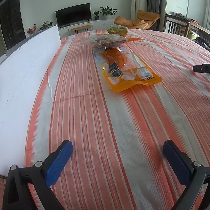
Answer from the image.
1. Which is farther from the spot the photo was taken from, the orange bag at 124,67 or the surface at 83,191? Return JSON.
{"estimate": "orange bag at 124,67"}
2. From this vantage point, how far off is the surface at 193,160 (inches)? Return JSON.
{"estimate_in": 3}
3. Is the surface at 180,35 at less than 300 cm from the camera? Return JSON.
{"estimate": true}
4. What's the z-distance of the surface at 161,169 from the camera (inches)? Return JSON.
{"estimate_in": 3}
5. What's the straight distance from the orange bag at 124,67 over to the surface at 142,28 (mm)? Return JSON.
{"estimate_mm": 1795}
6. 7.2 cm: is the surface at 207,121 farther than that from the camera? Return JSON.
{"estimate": true}
